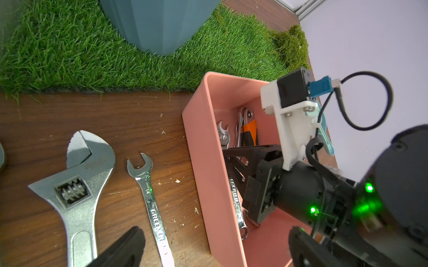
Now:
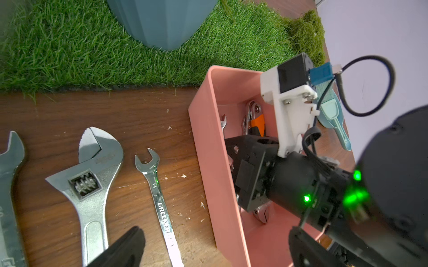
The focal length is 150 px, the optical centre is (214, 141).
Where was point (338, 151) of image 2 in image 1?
[322, 155]
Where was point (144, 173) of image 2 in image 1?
[137, 179]
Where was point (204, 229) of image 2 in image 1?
[198, 235]
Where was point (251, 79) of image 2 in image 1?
[244, 85]
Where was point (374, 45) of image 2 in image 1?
[350, 58]
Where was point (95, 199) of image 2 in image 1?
[84, 207]
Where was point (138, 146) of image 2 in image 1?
[131, 151]
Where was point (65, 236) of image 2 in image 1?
[49, 249]
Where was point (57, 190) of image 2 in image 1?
[41, 198]
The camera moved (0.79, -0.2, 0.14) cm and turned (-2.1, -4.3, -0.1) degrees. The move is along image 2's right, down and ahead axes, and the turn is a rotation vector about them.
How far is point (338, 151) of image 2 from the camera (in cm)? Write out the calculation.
Same point in image 1: (322, 155)
Lens distortion: small
Corrected for the turn = (322, 155) rotated by (2.1, 4.3, 0.1) degrees = (340, 150)
Disparity in x = 340 - 338 = 2 px, too small to triangulate
Depth ≈ 51.4 cm
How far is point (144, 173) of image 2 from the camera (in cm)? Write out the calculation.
Same point in image 1: (137, 179)
Lens distortion: small
Corrected for the turn = (137, 179) rotated by (2.1, 4.3, 0.1) degrees = (151, 172)
Disparity in x = 151 - 144 = 7 px, too small to triangulate
Depth ≈ 18.9 cm
